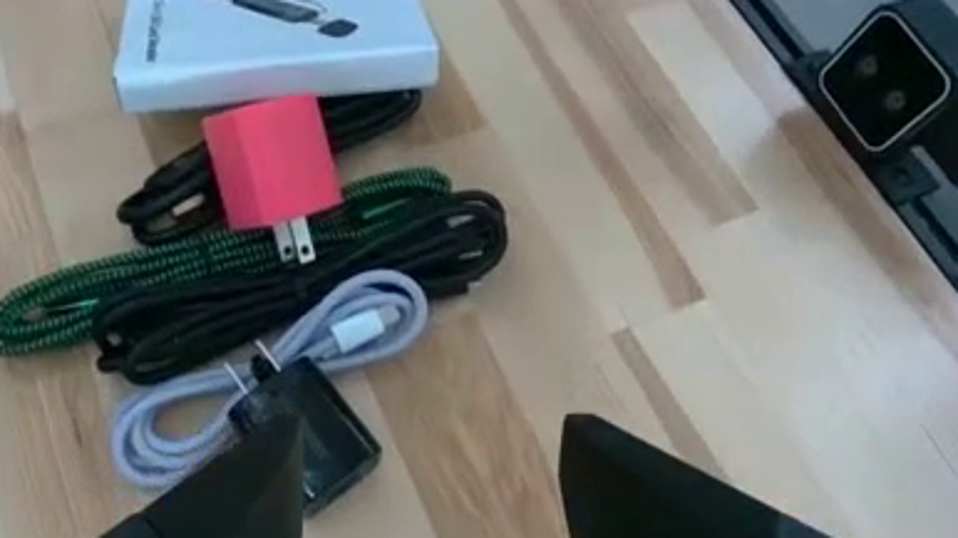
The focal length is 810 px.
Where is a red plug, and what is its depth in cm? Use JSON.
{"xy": [276, 164], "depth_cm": 25.8}
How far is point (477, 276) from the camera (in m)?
0.285
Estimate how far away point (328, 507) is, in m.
0.262
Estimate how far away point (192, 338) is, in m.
0.264
